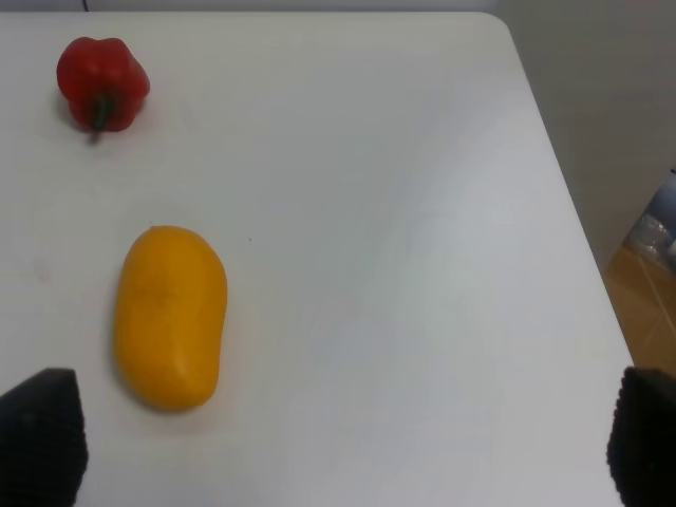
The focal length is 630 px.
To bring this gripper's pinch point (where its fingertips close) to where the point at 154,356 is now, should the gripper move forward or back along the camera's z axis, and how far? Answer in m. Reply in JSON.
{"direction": "forward", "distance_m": 0.237}

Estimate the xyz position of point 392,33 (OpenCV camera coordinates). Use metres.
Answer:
(0.056, -0.220, 0.629)

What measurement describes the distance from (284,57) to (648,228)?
117.7cm

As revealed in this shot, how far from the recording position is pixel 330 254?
46.1 cm

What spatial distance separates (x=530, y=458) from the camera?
369 millimetres

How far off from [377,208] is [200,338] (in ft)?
0.60

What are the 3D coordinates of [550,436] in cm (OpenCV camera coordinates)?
(12.7, 10.5, 37.8)

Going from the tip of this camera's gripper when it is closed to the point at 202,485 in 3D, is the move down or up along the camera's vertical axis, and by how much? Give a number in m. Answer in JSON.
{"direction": "down", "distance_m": 0.096}

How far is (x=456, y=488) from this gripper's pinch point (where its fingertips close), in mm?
267

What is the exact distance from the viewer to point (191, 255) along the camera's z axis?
39.3 centimetres

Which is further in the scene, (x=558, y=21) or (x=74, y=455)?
(x=558, y=21)

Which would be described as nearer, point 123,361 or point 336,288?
point 123,361

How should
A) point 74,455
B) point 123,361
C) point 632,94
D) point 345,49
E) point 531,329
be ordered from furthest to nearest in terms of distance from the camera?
1. point 632,94
2. point 345,49
3. point 531,329
4. point 123,361
5. point 74,455

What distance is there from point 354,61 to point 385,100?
62 millimetres

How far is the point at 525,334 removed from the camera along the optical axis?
16.56 inches

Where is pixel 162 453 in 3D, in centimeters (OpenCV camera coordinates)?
(-9.9, 11.2, 36.8)

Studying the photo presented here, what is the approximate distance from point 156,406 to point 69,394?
268mm

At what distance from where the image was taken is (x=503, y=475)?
36.3 centimetres

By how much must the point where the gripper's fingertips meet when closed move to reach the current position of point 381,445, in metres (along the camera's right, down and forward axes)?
(0.022, 0.079, 0.254)

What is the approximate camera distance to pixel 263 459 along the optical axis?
0.37 m

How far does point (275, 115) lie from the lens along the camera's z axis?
55.2 centimetres

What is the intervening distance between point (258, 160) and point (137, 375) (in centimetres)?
22.0

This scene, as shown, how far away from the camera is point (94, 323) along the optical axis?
416mm

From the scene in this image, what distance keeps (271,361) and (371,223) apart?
13.6 cm

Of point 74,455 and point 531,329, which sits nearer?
point 74,455

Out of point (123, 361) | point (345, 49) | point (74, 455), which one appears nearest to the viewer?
point (74, 455)

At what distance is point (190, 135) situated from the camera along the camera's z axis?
533 millimetres
